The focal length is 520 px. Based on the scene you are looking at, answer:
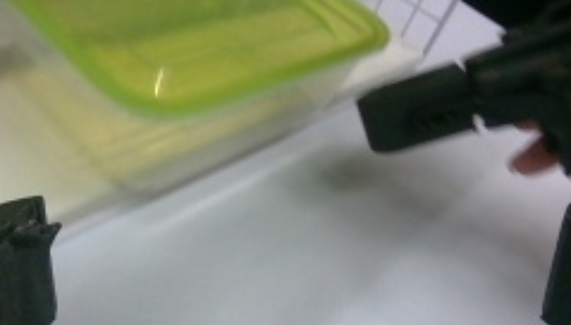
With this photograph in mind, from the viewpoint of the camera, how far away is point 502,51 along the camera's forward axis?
20.4 cm

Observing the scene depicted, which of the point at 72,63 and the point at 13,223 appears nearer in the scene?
the point at 13,223

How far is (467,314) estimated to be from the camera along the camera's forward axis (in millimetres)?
224

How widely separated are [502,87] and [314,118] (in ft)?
0.404

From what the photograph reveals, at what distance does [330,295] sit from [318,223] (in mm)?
38

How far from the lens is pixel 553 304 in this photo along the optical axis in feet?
0.302

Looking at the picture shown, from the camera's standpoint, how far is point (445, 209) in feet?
0.898

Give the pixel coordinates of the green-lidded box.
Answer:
(180, 15)

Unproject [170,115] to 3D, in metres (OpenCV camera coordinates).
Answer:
(-0.035, -0.014, 0.158)

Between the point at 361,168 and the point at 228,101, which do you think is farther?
the point at 361,168

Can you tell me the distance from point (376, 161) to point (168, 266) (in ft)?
0.450

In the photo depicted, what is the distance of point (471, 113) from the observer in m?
0.196

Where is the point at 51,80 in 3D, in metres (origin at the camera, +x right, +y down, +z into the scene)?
(-0.101, -0.035, 0.219)

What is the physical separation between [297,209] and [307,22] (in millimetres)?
90

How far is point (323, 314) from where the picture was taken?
0.649 feet

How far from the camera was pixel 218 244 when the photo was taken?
0.205 m

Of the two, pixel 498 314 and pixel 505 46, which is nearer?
pixel 505 46

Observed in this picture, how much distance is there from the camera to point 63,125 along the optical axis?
20.4cm
